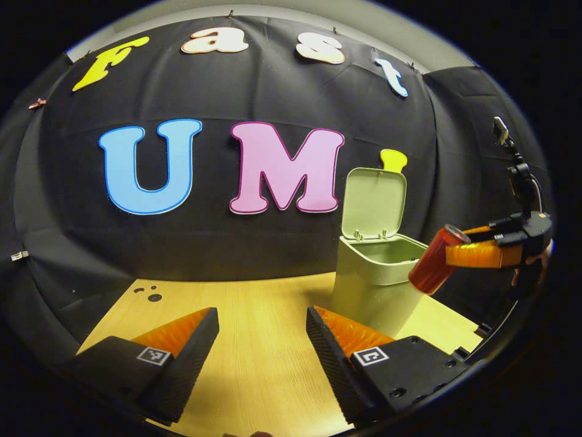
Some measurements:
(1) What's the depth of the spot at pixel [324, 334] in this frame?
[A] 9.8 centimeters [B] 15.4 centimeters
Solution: A
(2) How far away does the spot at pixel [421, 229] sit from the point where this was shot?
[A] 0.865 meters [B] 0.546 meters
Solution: A
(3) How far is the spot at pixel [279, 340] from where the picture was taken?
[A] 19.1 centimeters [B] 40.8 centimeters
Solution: B
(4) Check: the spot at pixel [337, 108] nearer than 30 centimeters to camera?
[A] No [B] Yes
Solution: A
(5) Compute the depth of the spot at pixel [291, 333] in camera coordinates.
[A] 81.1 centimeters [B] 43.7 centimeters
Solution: B
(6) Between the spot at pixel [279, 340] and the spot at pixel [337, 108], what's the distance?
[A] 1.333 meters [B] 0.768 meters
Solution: B
